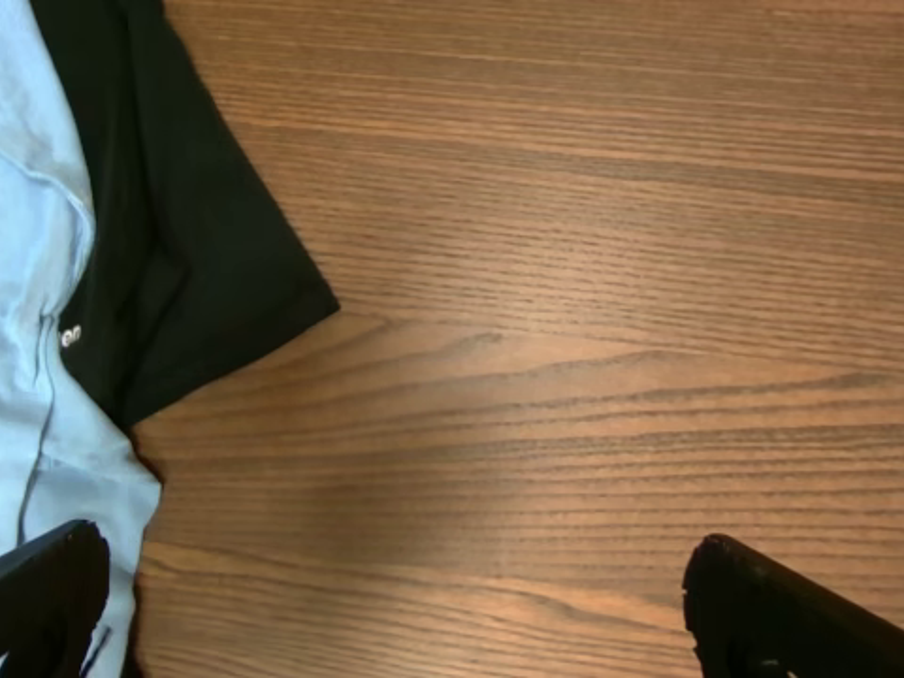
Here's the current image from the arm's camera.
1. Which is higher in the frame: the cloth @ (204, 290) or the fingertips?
The cloth @ (204, 290)
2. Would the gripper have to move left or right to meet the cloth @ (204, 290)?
Left
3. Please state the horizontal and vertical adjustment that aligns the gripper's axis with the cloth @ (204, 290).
Left: 9.6 cm; down: 3.8 cm
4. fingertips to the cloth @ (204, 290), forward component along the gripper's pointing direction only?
20.8 cm
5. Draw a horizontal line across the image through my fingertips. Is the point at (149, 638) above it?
No
